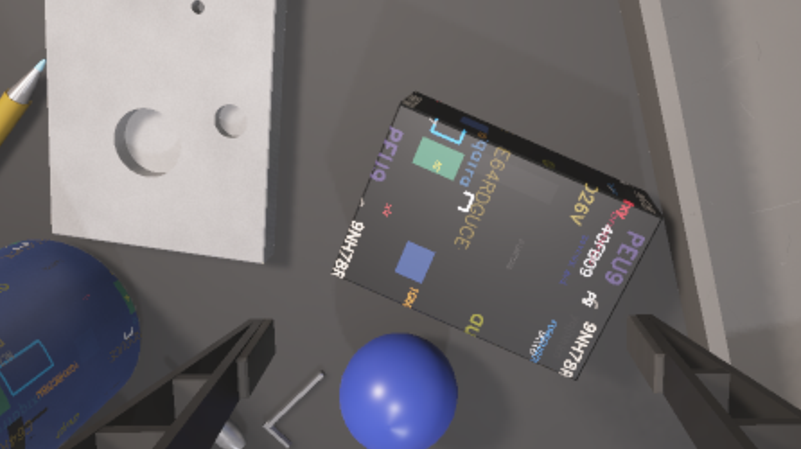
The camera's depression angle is 70°.
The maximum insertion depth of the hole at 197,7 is 0.6 centimetres.
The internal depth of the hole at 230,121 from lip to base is 0.4 centimetres.
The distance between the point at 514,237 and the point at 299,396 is 12.0 centimetres.
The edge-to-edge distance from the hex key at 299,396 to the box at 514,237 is 5.5 centimetres.
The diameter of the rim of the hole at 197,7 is 0.5 centimetres.
